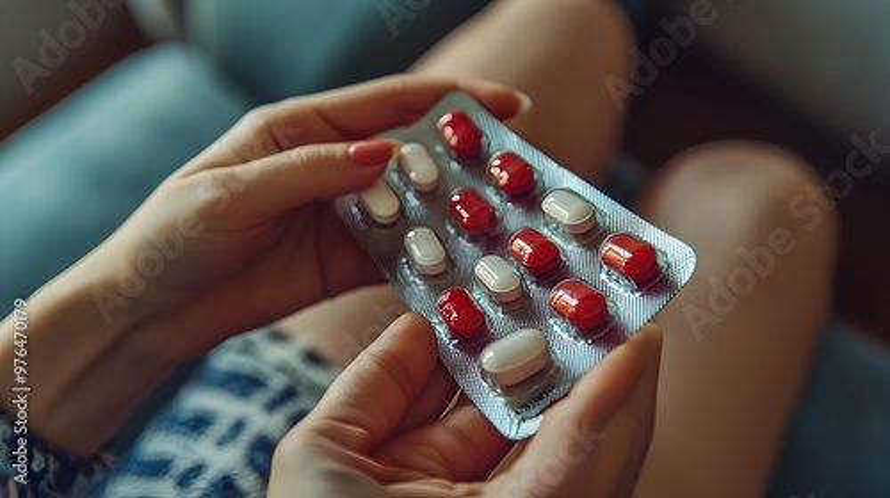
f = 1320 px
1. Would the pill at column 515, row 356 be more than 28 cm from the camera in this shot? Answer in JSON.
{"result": true}
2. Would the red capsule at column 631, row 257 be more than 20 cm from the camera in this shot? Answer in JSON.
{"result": true}
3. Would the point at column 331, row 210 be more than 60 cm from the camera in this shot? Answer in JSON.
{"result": false}
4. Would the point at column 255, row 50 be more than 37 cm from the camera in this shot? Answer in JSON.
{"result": true}
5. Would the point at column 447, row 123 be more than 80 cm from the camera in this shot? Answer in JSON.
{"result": false}
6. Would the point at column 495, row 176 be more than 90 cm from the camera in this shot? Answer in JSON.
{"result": false}
